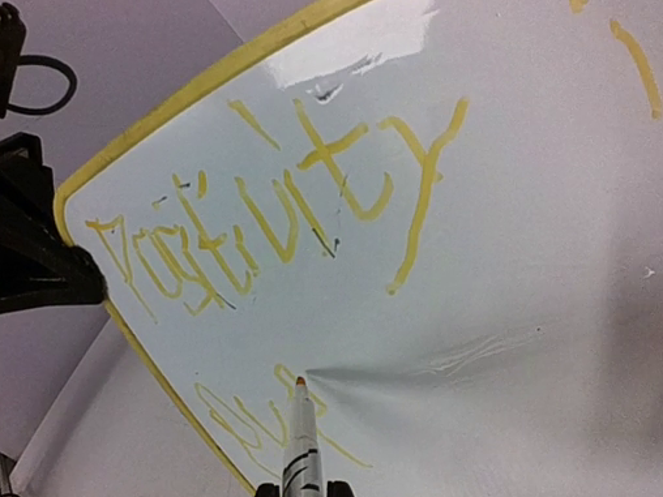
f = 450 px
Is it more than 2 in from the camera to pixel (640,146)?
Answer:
Yep.
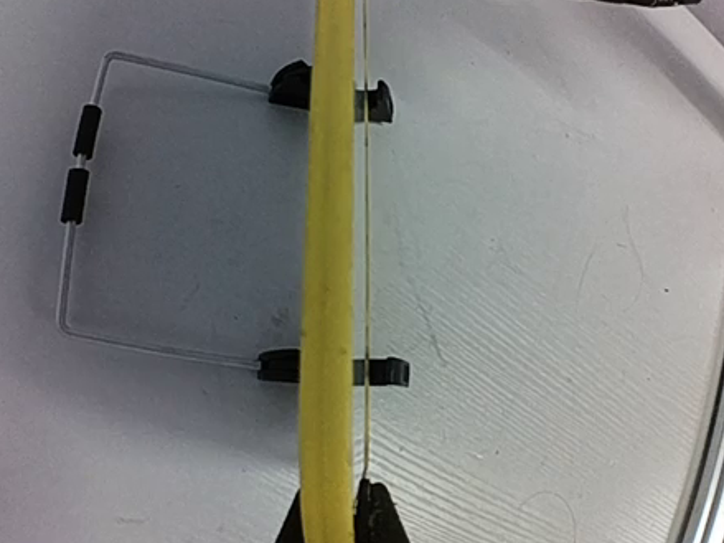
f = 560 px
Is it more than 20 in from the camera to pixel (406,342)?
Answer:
Nope.
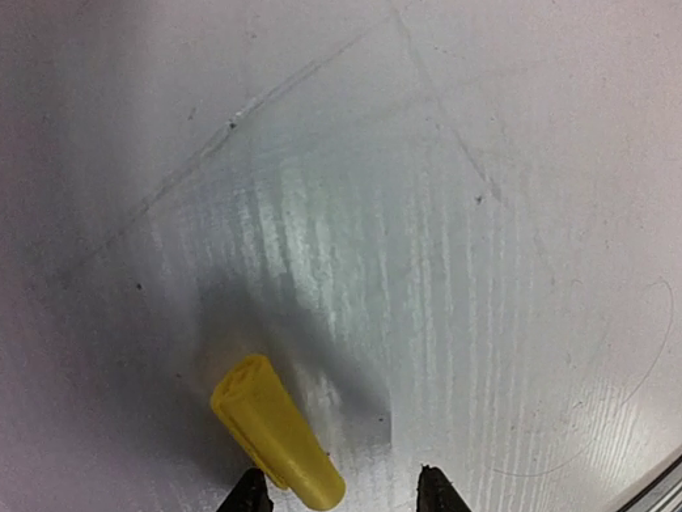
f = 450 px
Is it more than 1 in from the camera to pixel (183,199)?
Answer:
Yep.
